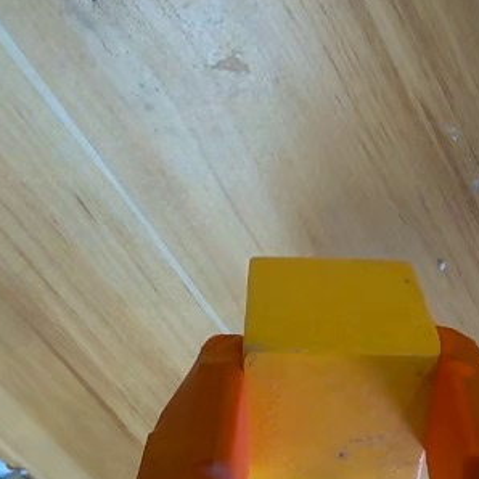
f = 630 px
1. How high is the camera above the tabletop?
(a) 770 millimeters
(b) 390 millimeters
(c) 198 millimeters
(c) 198 millimeters
